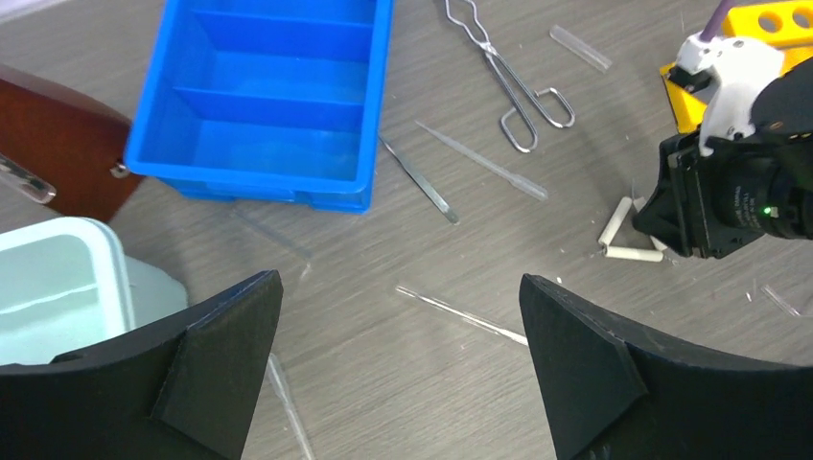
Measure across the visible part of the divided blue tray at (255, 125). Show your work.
True size ≈ 20.1 cm
Edge pixels: (145, 85), (380, 107)
Size in the image = √((380 − 145)² + (107 − 85)²) = 236 px
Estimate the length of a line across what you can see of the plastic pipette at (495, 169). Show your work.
True size ≈ 13.1 cm
Edge pixels: (434, 136), (547, 197)
Size in the image = √((547 − 434)² + (197 − 136)²) = 128 px
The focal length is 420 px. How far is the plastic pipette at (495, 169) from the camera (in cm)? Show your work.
Depth = focal length × true size ÷ size in the image = 420 × 13.1 ÷ 128 = 43.0 cm
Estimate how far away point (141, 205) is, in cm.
41.1
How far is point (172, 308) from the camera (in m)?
0.337
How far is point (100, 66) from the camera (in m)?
0.447
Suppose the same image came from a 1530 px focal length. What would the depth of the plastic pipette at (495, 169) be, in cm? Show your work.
Depth = focal length × true size ÷ size in the image = 1530 × 13.1 ÷ 128 = 156.6 cm
